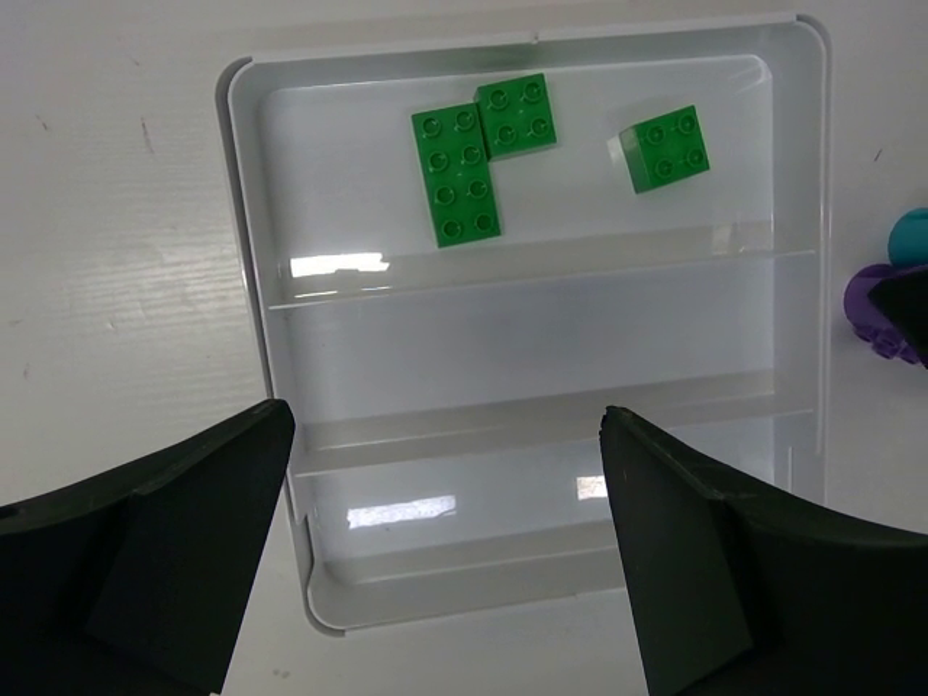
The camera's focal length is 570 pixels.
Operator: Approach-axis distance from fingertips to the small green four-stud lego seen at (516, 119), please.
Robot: 6.6in.
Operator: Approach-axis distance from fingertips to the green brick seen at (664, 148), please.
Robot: 6.5in.
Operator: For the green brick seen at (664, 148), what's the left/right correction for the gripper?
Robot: Right 4.0in.
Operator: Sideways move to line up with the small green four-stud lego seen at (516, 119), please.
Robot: Right 1.1in.
